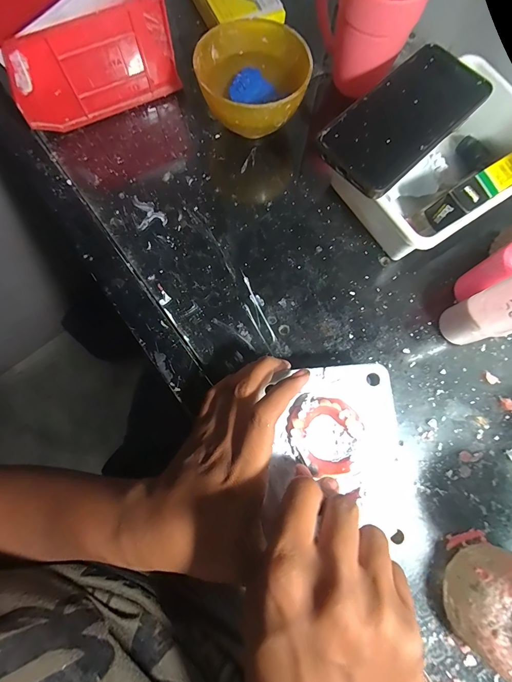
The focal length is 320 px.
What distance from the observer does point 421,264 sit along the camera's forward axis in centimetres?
33.2

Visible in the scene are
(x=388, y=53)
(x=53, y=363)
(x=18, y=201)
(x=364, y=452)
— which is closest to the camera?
(x=364, y=452)

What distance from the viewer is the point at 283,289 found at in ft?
1.054

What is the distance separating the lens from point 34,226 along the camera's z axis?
656mm

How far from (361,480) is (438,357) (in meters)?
0.146

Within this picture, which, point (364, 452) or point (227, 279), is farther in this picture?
point (227, 279)

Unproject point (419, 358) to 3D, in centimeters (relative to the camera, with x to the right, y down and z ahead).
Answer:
(15.7, 1.6, 30.7)

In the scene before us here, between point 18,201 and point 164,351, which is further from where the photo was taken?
point 18,201

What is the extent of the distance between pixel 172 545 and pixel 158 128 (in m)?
0.404

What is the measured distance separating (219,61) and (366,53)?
0.149 metres

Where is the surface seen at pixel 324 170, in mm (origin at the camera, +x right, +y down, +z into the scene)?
(75, -187, 352)

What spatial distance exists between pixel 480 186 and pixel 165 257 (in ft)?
0.949

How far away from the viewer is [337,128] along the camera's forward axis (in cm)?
27.9

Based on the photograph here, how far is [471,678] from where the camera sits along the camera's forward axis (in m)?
0.248

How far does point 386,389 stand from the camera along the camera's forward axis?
0.258 metres

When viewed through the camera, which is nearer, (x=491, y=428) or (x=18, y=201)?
(x=491, y=428)

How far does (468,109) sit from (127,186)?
33.0cm

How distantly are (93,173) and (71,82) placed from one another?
80 mm

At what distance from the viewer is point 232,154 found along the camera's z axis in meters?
0.353

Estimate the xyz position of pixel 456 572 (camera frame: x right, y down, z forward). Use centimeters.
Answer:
(15.6, 18.0, 25.1)

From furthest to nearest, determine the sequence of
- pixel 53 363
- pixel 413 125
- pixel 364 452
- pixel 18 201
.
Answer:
pixel 53 363
pixel 18 201
pixel 413 125
pixel 364 452

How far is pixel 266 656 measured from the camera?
0.151 m

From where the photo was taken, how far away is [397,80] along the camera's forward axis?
0.951 ft
